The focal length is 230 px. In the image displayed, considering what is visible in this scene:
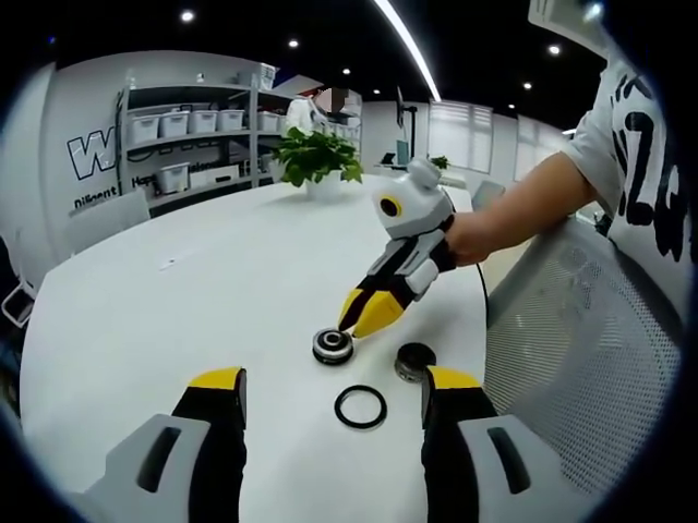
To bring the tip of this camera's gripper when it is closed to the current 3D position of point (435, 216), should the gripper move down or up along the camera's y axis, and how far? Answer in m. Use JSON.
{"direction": "up", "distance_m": 0.108}

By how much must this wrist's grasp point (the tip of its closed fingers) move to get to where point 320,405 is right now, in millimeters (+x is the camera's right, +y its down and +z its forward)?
(-23, 67, 63)

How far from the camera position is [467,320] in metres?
0.283

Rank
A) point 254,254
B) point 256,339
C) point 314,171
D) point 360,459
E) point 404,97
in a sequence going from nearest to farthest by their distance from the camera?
point 360,459 < point 256,339 < point 254,254 < point 314,171 < point 404,97

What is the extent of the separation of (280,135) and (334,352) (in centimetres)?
296.6

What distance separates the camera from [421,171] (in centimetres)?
21.3

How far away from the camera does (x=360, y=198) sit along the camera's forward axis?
94.7cm

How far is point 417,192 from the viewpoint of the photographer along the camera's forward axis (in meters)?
0.220

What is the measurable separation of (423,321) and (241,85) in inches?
106.94

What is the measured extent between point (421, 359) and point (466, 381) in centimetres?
13.4

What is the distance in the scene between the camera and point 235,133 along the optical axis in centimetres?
189.7

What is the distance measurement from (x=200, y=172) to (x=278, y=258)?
2.299 meters

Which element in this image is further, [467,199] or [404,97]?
[404,97]

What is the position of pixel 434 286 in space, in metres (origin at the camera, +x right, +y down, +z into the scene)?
(0.154, 0.034, 0.362)

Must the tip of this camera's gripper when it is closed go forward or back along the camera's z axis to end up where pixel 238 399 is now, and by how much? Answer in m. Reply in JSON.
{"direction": "back", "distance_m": 0.037}

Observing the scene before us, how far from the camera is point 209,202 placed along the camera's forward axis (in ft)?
3.166

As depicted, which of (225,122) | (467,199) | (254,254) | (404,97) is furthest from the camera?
(404,97)

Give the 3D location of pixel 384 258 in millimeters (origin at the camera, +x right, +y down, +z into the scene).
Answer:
(49, -8, 262)

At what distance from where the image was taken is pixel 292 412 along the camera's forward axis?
6.72 inches

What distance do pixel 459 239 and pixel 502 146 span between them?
5.664 metres

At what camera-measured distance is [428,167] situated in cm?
21.2

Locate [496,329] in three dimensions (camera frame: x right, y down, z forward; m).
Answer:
(0.229, 0.095, 0.276)

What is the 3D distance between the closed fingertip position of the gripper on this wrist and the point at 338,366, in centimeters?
11.5

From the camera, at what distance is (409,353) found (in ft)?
0.705

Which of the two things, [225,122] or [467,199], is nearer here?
[467,199]

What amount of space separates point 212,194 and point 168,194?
2.398ft

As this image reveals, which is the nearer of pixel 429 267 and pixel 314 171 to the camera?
pixel 429 267
